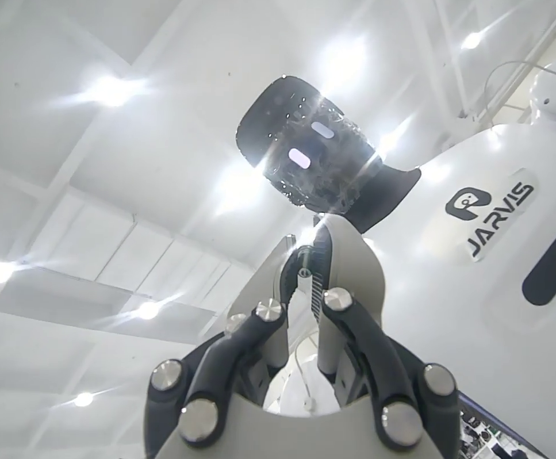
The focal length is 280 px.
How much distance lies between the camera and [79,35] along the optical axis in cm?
283.2

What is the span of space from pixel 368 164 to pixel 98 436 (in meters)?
7.297

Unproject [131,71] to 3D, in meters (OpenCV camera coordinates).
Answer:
(-1.645, -1.802, 3.179)

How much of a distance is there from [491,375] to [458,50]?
556.7cm

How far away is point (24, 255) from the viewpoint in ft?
12.918

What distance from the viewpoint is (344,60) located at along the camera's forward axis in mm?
3667

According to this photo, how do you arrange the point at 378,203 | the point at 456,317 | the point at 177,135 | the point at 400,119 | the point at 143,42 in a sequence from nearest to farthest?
1. the point at 456,317
2. the point at 378,203
3. the point at 143,42
4. the point at 177,135
5. the point at 400,119

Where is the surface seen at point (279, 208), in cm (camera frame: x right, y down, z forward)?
(10.7, -35.8, 474.3)

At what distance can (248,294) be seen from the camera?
0.098 metres

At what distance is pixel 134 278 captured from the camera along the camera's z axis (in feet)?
15.149

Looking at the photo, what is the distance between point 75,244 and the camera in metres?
4.031

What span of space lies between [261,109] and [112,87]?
12.016 ft

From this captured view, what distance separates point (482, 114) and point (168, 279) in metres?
6.487

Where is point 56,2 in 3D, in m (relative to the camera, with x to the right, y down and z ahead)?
(-2.183, -2.230, 2.630)

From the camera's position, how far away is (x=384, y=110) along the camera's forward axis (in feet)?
13.817

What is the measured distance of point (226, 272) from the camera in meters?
5.043

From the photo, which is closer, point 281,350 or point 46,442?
point 281,350

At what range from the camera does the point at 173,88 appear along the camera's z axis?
337.0cm

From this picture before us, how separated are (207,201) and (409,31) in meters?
3.733

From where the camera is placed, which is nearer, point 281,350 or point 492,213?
point 281,350

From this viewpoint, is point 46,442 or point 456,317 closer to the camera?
point 456,317

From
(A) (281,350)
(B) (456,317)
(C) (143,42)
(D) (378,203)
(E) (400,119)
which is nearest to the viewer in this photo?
(A) (281,350)

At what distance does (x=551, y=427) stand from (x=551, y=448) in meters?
0.025
